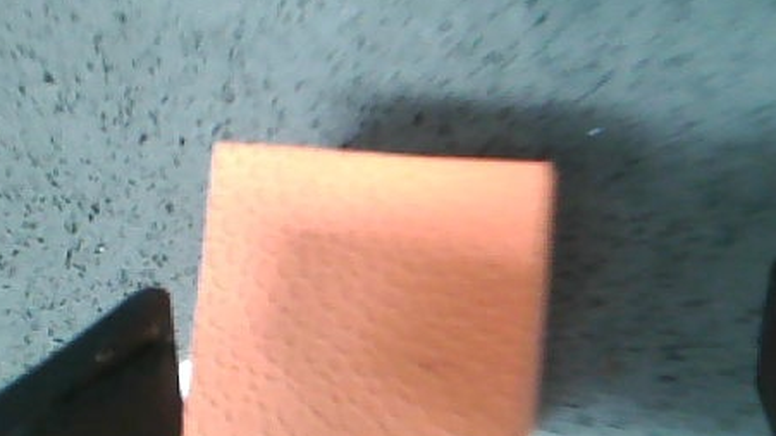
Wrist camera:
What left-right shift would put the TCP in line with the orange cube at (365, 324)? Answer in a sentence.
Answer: Taken left-right from the claw, the orange cube at (365, 324) is located 18mm left.
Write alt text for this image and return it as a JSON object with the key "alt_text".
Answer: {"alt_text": "Close-up of a textured orange block on a speckled gray surface, with dark gripper parts at the left and right edges."}
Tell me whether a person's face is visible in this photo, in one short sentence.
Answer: No, there is no face visible in this photo.
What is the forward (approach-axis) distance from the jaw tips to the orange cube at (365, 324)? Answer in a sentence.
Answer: The approach depth from the fingertips to the orange cube at (365, 324) is about 23mm.
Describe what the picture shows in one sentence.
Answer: A textured orange block sits on a gray surface with dark speckles, with dark gripper fingers partly visible at the edges of the view.
